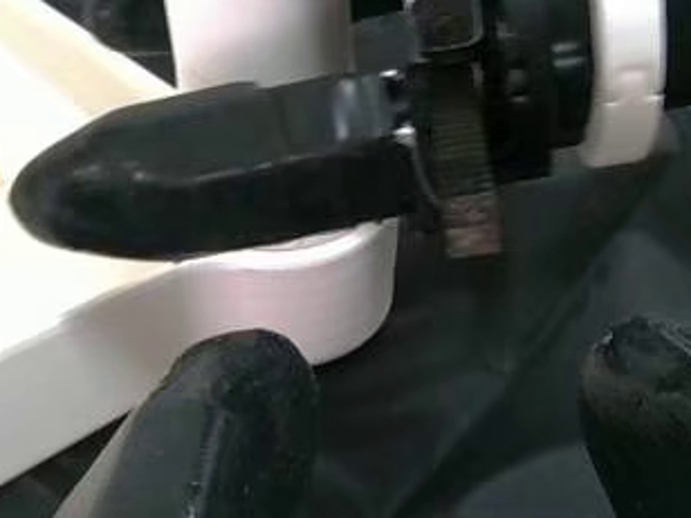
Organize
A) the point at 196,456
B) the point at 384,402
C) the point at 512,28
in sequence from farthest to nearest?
the point at 384,402, the point at 512,28, the point at 196,456

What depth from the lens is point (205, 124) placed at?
0.479ft

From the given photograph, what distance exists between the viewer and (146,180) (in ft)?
0.472

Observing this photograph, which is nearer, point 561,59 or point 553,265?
point 561,59

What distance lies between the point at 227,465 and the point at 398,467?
0.359 feet

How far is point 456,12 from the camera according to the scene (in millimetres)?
142

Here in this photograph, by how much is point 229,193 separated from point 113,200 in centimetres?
1.8

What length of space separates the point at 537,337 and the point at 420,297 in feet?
0.098

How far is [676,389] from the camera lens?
0.077 metres

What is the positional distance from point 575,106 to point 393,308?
83 mm

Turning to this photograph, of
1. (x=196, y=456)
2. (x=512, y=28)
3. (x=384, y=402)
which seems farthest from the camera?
(x=384, y=402)

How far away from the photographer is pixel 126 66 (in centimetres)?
23.6

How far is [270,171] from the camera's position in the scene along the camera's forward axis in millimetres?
144

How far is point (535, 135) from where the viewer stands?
0.151 metres

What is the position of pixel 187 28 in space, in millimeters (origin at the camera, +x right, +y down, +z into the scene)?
(-29, -42, 172)

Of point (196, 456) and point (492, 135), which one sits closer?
point (196, 456)

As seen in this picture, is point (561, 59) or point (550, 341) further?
point (550, 341)

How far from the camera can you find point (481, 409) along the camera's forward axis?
7.53 inches

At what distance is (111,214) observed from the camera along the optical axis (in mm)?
147

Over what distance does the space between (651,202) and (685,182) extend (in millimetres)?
17

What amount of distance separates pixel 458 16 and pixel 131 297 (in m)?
0.076

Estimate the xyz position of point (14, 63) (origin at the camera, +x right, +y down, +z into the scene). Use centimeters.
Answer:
(-10.0, -5.9, 28.7)

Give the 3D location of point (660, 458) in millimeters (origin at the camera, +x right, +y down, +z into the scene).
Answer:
(27, 17, 77)
